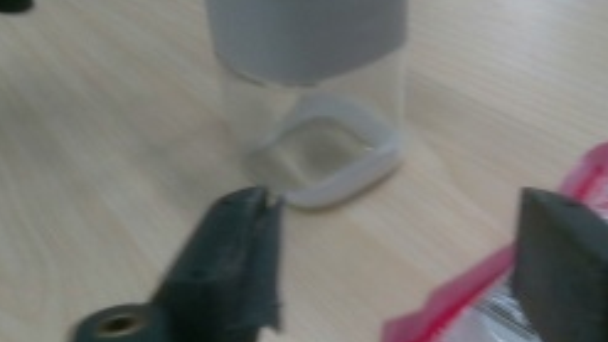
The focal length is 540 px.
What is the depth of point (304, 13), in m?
0.19
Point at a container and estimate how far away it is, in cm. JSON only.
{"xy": [308, 30], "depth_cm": 19.1}
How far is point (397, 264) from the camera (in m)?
0.22
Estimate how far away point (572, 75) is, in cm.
33.5
